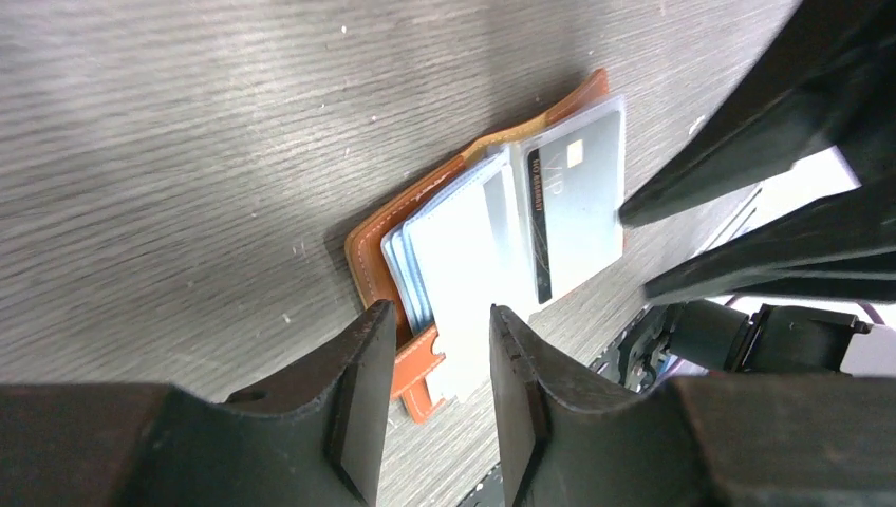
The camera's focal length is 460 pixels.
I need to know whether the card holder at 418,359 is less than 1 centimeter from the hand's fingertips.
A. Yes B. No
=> B
